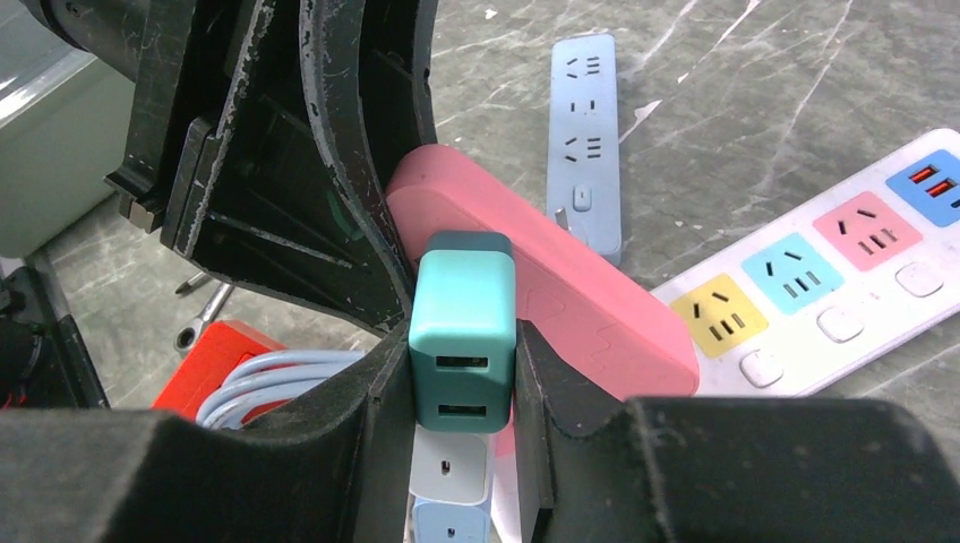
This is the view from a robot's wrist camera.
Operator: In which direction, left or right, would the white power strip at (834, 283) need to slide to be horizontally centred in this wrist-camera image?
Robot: Left.
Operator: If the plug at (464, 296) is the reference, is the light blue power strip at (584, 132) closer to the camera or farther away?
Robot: Farther.
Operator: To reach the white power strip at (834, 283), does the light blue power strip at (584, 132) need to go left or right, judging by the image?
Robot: Right.
